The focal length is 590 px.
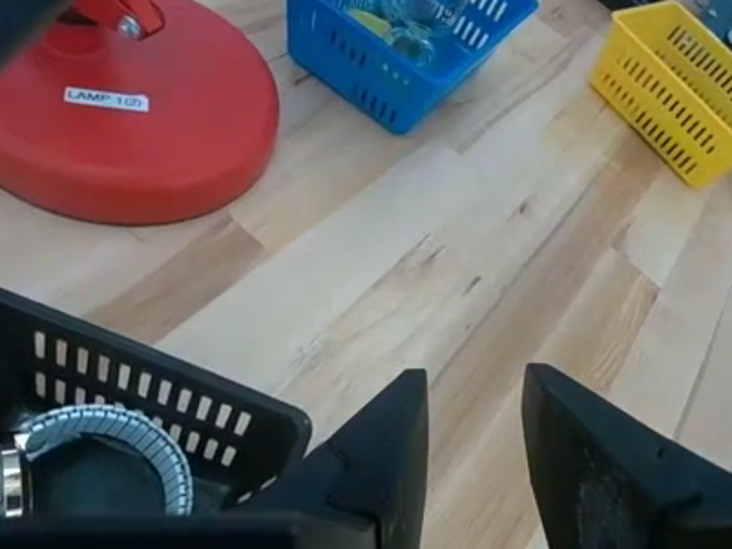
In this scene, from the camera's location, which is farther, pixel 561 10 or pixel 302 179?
pixel 561 10

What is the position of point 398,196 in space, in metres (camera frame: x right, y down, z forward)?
(0.020, -0.045, 0.339)

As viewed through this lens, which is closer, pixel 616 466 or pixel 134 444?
pixel 616 466

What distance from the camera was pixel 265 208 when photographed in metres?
0.306

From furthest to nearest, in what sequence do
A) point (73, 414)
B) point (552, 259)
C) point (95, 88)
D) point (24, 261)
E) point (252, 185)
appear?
point (552, 259)
point (252, 185)
point (95, 88)
point (24, 261)
point (73, 414)

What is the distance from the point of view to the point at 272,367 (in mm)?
261

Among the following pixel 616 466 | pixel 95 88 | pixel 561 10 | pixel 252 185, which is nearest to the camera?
pixel 616 466

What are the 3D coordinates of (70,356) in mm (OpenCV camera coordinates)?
(-95, 27, 200)

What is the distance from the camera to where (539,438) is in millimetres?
91

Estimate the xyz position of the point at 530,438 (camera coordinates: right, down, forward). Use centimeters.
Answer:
(2.7, 2.7, 9.6)

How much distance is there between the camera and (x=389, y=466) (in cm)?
6.7

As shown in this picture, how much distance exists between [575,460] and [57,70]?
28.5 cm

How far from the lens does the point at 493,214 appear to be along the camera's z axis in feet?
1.169

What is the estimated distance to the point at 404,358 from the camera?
0.283m

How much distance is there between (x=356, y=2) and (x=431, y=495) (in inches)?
11.75

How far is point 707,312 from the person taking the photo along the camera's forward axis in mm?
368

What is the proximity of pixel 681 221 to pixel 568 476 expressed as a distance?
1.307 feet

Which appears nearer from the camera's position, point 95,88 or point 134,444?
point 134,444

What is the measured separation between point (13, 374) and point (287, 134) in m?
0.187

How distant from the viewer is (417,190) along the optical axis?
34.7cm

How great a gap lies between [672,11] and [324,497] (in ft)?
1.832

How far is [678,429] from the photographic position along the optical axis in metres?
0.308

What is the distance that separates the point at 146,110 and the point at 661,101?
1.175 ft
